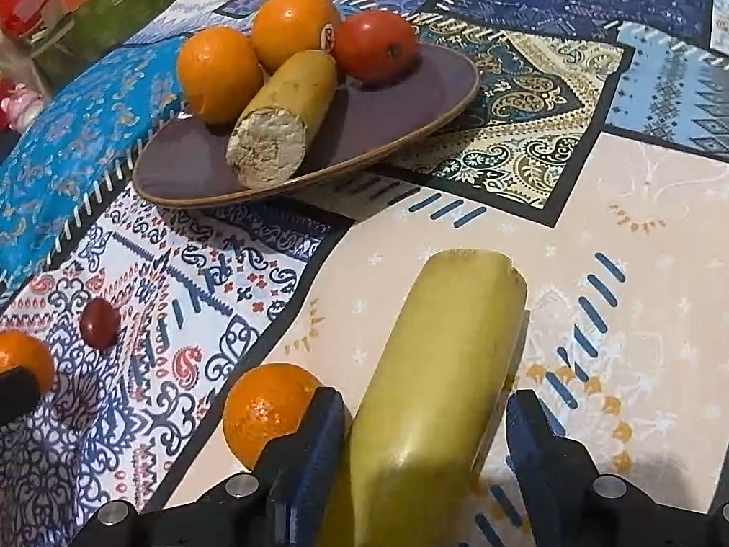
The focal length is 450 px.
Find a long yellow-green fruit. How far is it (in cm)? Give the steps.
Position in the image: (428, 403)
Edges: (356, 412), (482, 453)
Size in pixels = √((482 − 356)² + (453 − 412)²) = 133 px
Real size ≈ 3.5 cm
Depth = focal length × real size ÷ size in pixels = 450 × 3.5 ÷ 133 = 11.8 cm
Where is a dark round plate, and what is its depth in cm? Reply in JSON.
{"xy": [181, 169], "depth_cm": 21.2}
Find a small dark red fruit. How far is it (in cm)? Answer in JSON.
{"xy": [101, 316], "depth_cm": 17.1}
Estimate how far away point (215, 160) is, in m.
0.22
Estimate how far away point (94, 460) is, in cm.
13.8
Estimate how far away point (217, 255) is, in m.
0.18
